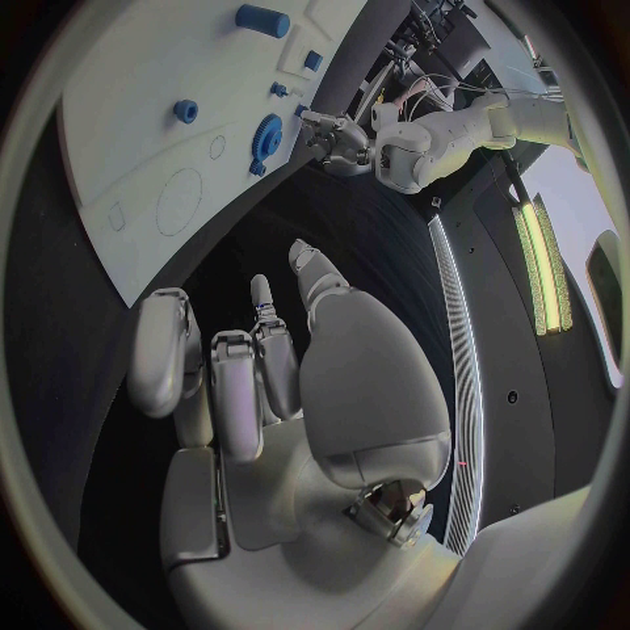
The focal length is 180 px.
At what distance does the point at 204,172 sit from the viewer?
5.81 inches

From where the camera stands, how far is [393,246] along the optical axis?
132.9 cm

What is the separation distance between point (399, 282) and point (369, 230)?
0.379 m

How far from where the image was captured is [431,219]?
230.7 centimetres

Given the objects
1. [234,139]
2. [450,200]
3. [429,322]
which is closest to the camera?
[234,139]

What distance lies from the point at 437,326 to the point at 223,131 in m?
1.680

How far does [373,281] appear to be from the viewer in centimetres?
100.9

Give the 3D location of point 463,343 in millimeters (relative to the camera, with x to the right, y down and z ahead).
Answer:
(1371, 203, 1219)

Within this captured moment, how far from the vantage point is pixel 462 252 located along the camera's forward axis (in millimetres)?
1581

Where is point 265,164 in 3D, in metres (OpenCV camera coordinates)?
(-0.082, -0.221, 0.275)

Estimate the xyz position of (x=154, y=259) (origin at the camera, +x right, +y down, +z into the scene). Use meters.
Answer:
(-0.165, -0.047, 0.141)

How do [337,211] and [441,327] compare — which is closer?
[337,211]

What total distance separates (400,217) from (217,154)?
2.077 meters

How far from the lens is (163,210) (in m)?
0.122

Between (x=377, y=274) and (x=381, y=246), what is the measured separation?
287 millimetres

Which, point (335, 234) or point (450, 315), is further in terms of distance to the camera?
point (450, 315)

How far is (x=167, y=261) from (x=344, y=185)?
1.459m

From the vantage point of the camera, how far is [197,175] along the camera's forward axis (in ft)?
0.462

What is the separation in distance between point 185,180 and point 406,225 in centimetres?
212.6

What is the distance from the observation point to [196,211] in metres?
0.174

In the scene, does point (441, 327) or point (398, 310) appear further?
point (441, 327)

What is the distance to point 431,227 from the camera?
7.476ft

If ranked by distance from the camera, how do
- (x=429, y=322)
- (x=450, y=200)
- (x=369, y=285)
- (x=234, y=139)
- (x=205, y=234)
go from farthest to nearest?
(x=450, y=200) → (x=429, y=322) → (x=369, y=285) → (x=205, y=234) → (x=234, y=139)
